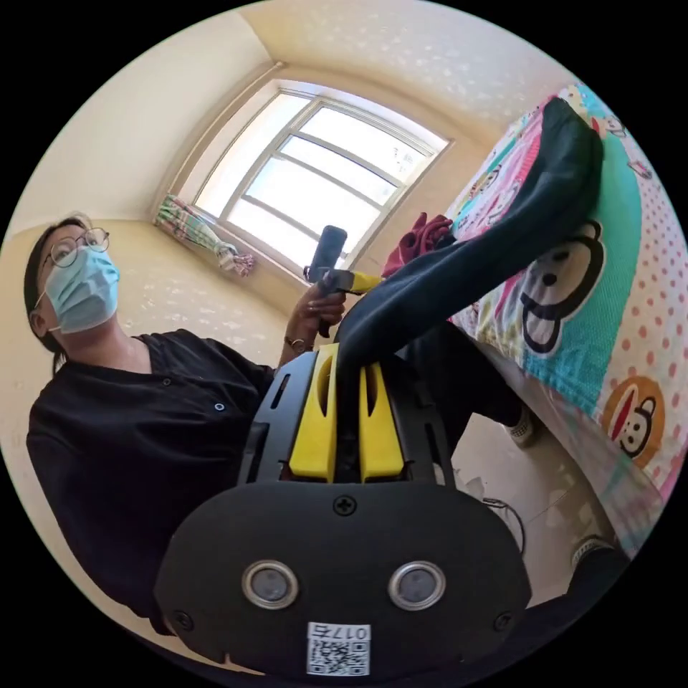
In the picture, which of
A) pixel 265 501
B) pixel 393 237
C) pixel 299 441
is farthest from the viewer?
pixel 393 237

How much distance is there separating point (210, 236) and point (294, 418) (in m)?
1.946

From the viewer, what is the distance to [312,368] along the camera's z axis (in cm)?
9.9

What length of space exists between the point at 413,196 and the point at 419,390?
1632 millimetres

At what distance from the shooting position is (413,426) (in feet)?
0.232

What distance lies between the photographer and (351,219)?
1.416 meters

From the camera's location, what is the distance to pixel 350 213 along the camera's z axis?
4.588 ft

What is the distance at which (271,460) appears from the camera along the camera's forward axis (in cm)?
6.0

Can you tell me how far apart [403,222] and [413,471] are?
1583mm

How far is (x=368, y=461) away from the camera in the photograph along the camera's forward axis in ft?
0.201

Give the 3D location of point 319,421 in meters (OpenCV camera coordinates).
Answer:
(-0.010, 0.027, 0.074)

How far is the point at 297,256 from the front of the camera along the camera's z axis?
1567mm

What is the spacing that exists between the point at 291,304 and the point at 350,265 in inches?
22.59

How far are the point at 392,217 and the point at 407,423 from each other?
1.576 meters

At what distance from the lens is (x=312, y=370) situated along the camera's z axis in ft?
0.323

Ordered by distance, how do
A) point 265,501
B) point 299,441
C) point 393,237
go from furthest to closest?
point 393,237, point 299,441, point 265,501

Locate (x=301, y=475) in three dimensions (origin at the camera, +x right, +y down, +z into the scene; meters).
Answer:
(-0.014, 0.041, 0.059)

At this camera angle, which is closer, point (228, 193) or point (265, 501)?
point (265, 501)

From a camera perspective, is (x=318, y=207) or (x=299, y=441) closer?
(x=299, y=441)

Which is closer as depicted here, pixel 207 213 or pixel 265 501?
pixel 265 501

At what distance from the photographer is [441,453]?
6.1cm

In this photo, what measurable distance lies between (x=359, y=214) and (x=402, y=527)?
1785mm

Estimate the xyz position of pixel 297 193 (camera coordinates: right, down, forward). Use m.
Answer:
(-0.412, -1.375, 1.389)
